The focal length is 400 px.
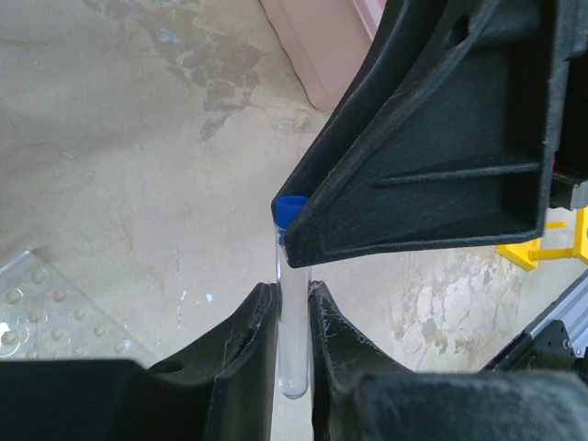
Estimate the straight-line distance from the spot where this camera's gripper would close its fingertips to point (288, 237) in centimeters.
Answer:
3.3

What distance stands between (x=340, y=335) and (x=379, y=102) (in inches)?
3.27

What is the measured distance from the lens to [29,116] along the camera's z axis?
302 mm

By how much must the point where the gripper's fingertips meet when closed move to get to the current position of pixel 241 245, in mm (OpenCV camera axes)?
(-48, -3, 214)

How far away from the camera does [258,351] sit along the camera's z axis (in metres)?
0.088

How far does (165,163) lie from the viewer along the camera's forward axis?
1.124 ft

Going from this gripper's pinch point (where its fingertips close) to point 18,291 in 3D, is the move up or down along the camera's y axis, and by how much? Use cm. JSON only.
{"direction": "down", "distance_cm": 2.3}

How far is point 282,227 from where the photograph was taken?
0.448 ft

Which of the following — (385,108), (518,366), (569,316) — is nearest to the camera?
(385,108)

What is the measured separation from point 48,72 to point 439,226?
322 millimetres

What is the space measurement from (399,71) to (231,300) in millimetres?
265

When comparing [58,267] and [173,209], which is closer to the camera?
[58,267]

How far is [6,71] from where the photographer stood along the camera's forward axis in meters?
0.300

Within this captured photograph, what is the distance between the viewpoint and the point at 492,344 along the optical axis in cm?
49.8

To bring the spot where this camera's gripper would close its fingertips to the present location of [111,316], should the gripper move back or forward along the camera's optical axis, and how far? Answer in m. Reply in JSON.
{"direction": "forward", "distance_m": 0.158}

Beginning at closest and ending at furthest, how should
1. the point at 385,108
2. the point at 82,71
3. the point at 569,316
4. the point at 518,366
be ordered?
the point at 385,108, the point at 82,71, the point at 518,366, the point at 569,316

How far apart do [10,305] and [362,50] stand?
31.5 cm

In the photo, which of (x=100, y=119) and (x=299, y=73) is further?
(x=299, y=73)

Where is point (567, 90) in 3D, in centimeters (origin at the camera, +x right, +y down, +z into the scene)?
(8.1, -3.8, 11.1)

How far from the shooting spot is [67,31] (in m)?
0.323

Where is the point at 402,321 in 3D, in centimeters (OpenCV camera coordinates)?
(12.2, 11.3, 43.5)

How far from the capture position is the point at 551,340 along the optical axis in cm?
53.6

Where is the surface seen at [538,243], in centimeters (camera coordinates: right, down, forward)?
(35.3, 3.4, 54.6)

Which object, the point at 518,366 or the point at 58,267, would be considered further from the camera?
the point at 518,366

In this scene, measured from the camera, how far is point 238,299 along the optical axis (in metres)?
0.353

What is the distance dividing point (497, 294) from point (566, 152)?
460mm

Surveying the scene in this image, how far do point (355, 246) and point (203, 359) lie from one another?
0.212 feet
